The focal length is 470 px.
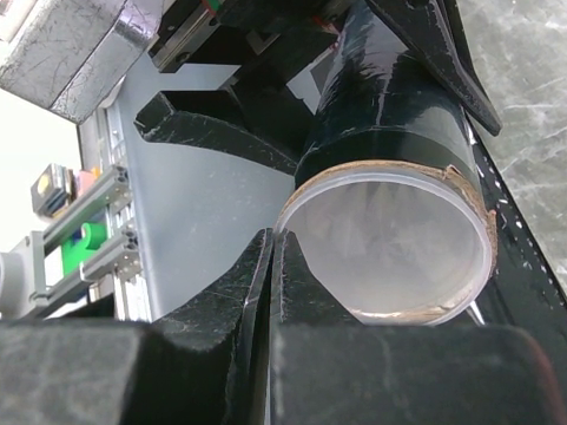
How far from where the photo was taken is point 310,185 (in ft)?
0.447

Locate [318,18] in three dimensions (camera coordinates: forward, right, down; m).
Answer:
(0.202, 0.016, -0.087)

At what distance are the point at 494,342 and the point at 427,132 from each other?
0.393 feet

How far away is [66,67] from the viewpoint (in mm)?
108

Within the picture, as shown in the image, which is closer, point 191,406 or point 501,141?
point 191,406

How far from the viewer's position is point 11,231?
2.241 meters

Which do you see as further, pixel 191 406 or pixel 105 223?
pixel 105 223

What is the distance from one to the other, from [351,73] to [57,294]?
79.4 cm

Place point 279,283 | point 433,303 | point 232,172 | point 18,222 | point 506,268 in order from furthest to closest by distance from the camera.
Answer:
point 18,222, point 232,172, point 506,268, point 433,303, point 279,283

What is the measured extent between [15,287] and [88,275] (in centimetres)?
18.9

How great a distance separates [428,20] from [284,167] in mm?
88

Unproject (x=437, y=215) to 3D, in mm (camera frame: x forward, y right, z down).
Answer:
(142, 47, 1)

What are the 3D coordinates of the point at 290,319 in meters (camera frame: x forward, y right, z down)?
(0.080, 0.001, 0.018)

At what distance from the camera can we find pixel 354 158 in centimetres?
13.5

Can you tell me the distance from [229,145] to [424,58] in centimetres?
8.7

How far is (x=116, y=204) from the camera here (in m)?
0.786

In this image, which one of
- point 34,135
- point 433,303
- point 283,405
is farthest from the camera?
point 34,135

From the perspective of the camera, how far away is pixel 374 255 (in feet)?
0.517

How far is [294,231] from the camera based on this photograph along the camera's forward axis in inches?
5.77

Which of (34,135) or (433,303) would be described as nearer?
(433,303)

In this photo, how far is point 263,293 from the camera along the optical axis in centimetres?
9.7

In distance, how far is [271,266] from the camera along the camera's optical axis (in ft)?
0.371

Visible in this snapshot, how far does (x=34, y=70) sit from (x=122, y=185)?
2.251ft
